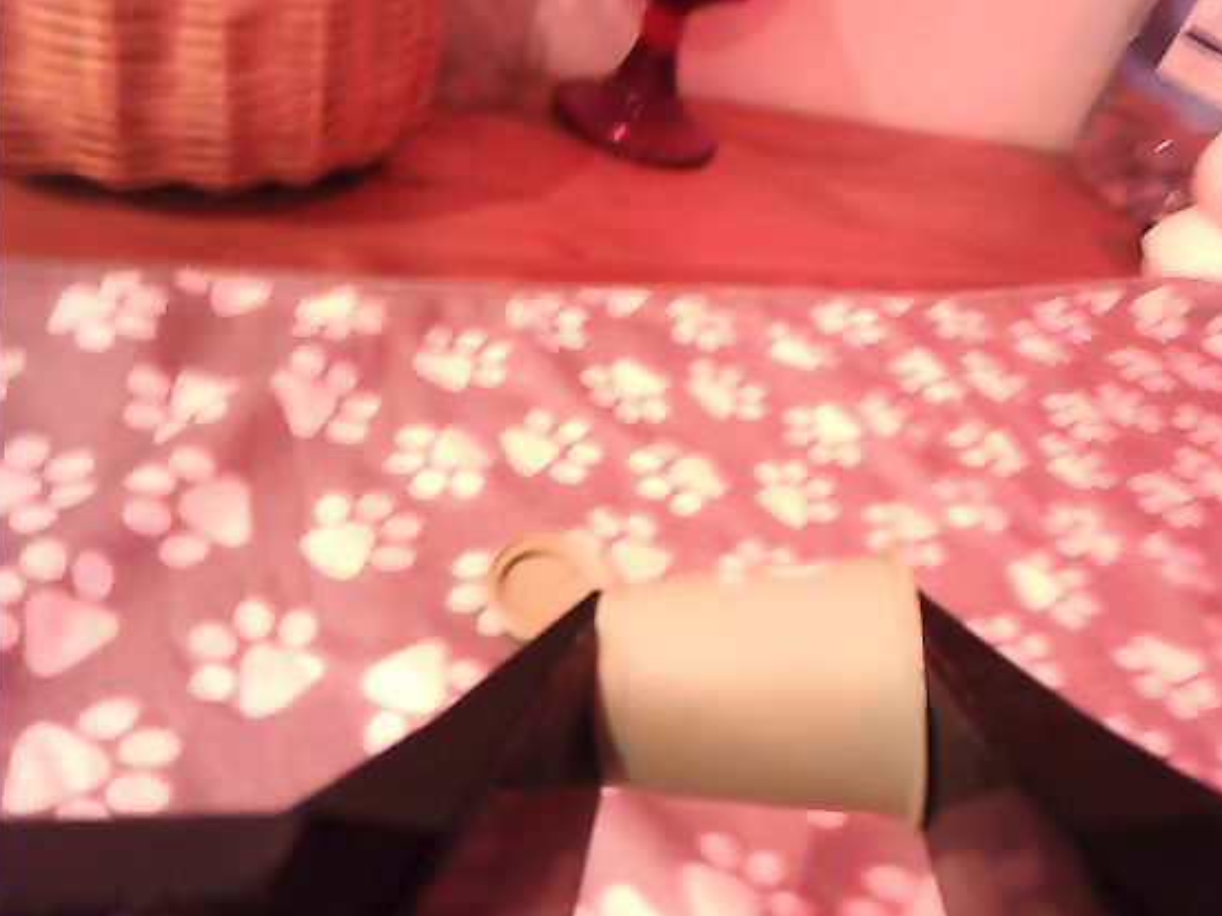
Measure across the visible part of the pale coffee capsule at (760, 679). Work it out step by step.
Real size: about 2.6 cm
Opposite edges: (757, 576), (764, 804)
Size in pixels = sqrt((764 - 757)^2 + (804 - 576)^2) = 228 px
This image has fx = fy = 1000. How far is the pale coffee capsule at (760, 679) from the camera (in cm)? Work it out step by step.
Depth = focal length * real size / size in pixels = 1000 * 2.6 / 228 = 11.4 cm
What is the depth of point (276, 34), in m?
0.334
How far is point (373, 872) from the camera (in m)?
0.062
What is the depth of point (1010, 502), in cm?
39.0
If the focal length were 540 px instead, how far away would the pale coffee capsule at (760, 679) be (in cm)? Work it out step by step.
Depth = focal length * real size / size in pixels = 540 * 2.6 / 228 = 6.2 cm
